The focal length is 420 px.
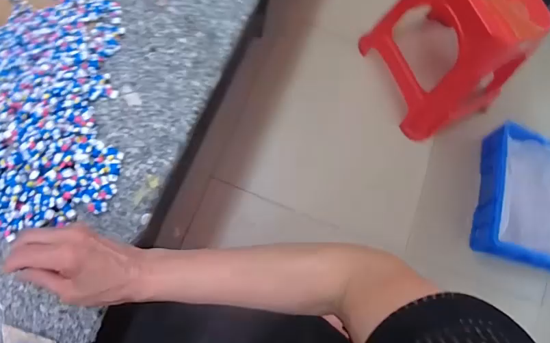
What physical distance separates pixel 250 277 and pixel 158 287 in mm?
81

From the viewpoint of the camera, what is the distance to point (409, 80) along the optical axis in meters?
1.168

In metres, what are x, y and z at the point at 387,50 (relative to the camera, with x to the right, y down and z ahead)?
(0.345, -0.359, 1.207)

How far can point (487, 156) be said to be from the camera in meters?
1.244

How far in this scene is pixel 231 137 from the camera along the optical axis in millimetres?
1175

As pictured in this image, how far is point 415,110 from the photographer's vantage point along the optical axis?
3.914 ft

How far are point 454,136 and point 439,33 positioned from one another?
45.3 cm

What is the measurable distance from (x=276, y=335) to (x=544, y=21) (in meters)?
1.054

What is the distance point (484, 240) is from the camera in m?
1.124

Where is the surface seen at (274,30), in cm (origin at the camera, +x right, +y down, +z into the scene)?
(0.3, -45.2, 130.0)

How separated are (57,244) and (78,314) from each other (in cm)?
9.9

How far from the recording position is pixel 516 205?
1120 millimetres

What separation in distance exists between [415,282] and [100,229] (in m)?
0.297

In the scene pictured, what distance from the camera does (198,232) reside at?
1121 millimetres

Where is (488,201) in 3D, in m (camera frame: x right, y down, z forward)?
(0.653, 0.102, 1.164)

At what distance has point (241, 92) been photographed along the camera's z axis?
4.031ft

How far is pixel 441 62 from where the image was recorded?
152.4 cm
